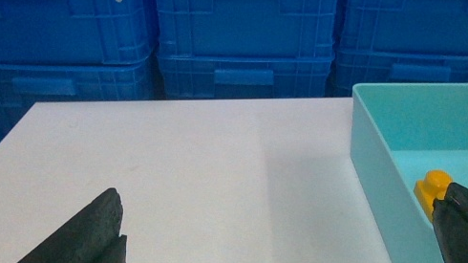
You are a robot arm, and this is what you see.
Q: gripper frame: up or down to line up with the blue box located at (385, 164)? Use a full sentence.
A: In the gripper's own frame, pointing straight at the blue box located at (385, 164) requires the gripper to move down.
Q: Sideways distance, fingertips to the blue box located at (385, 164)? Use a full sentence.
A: To be in line with the blue box located at (385, 164), the fingertips should slide 12.1 cm to the right.
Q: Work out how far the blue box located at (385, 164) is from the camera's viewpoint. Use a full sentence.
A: The distance between the lens and the blue box located at (385, 164) is 36.5 cm.
